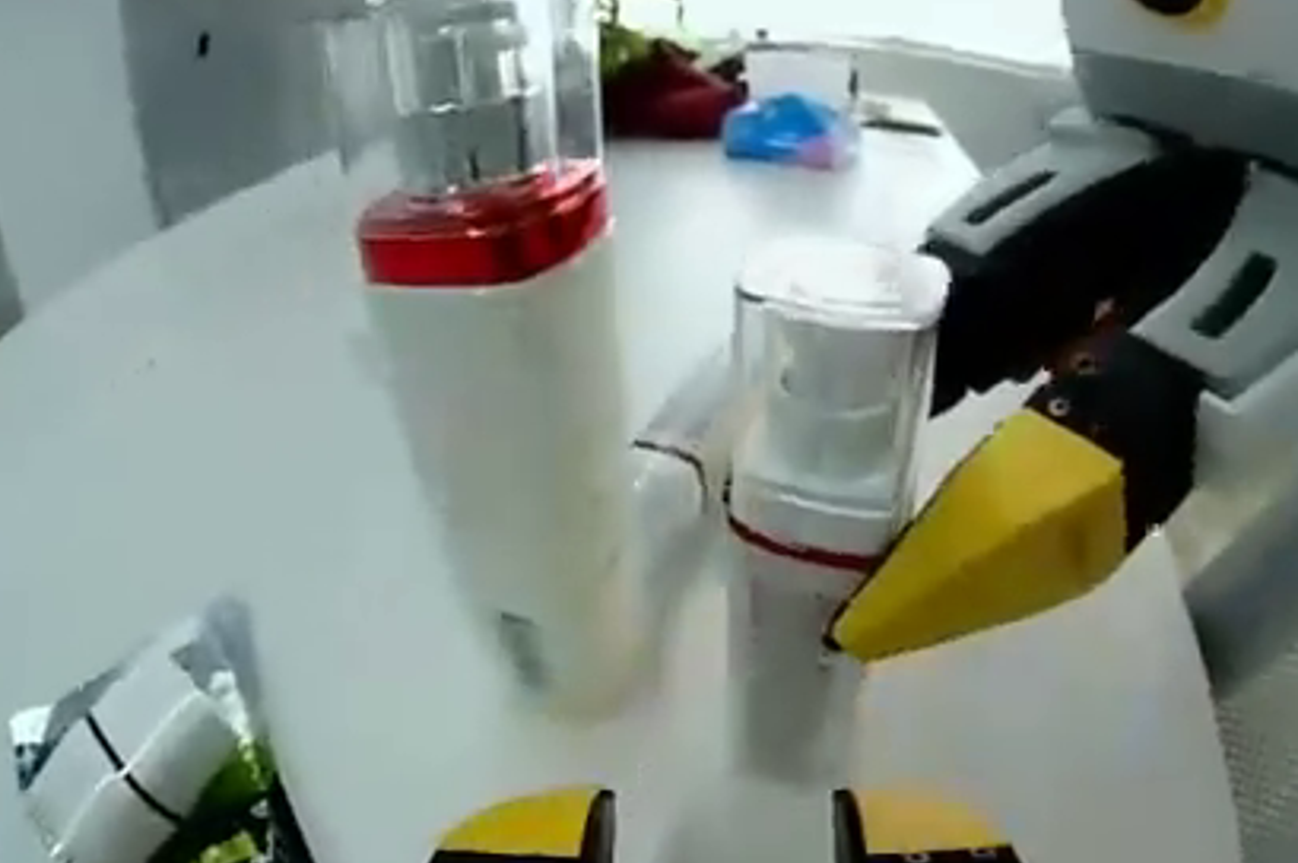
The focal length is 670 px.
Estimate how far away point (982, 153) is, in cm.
179.5
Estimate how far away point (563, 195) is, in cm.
9.8
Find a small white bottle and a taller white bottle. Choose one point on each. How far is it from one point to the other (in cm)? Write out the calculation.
Small white bottle: at (839, 318), depth ≈ 8.5 cm
Taller white bottle: at (464, 74), depth ≈ 7.9 cm
Offset in the image plane ≈ 6.5 cm
Depth offset = 8.5 − 7.9 = 0.6 cm
Straight-line distance = √(offset in the image plane² + depth offset²) = √(6.5² + 0.6²) = 6.5 cm
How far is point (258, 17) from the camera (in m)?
1.67
